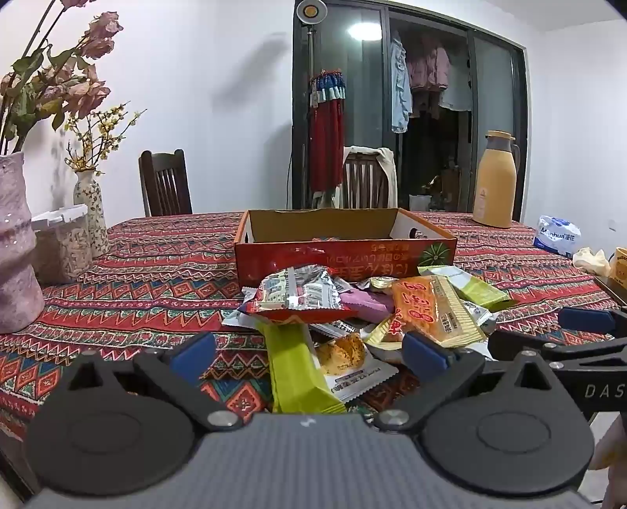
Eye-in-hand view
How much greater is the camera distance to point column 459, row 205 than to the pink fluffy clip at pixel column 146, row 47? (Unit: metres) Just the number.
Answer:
Not visible.
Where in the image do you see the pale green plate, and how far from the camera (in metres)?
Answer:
Pale green plate not visible.
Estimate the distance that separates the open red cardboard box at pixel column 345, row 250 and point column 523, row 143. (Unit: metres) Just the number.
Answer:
2.999
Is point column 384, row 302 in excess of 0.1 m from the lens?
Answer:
Yes.
